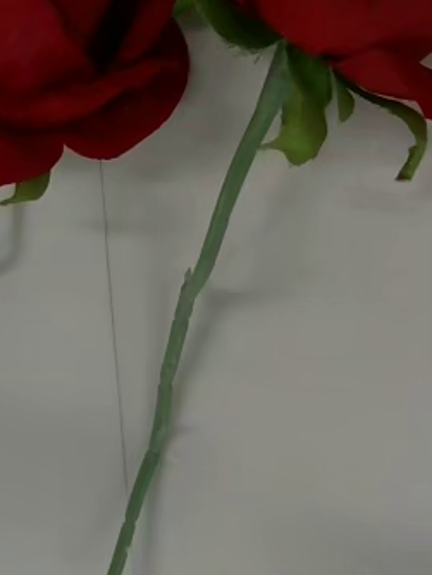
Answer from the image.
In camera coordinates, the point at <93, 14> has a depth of 16 cm.
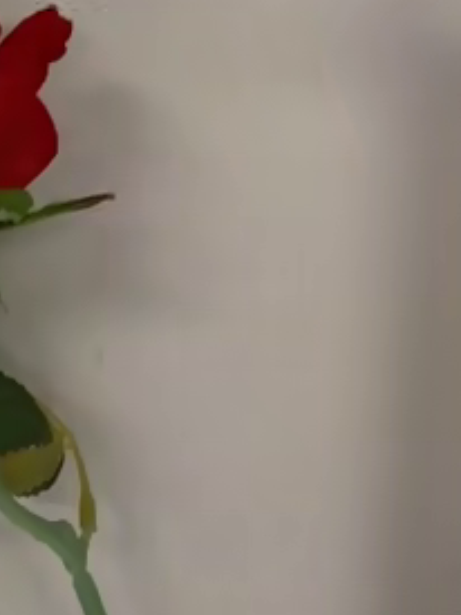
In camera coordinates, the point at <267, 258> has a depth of 23 cm.
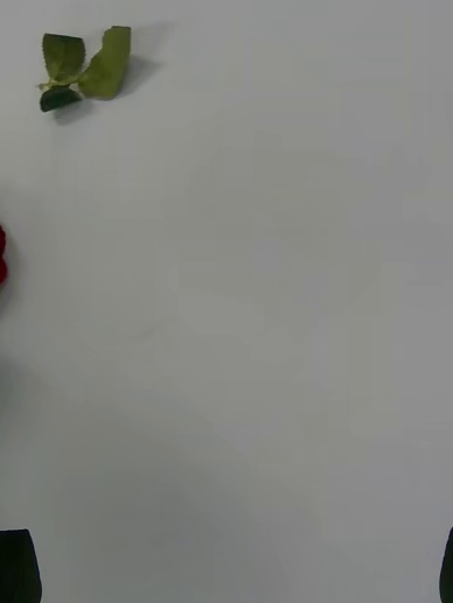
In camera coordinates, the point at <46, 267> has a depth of 36 cm.
